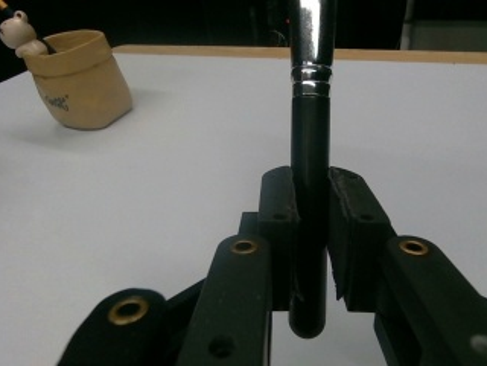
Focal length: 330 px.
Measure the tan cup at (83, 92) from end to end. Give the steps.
Physical span ≈ 10.5 cm
Opposite edges: (57, 34), (100, 127)
Apparent span = √((100 - 57)² + (127 - 34)²) = 102 px
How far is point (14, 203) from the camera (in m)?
0.250
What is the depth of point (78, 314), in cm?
17.0
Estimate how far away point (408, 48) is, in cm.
147.3
